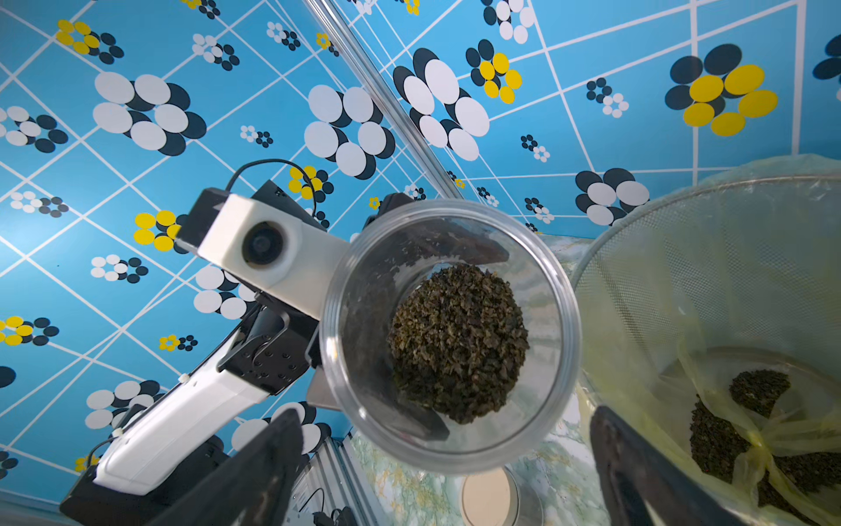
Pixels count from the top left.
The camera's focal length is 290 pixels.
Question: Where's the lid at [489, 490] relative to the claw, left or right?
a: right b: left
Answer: a

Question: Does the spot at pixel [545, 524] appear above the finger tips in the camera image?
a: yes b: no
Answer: b

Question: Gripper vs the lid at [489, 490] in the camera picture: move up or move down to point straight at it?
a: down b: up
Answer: a

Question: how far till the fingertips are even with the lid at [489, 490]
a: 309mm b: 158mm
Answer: b

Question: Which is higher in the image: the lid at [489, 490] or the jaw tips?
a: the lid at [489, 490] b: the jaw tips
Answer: b

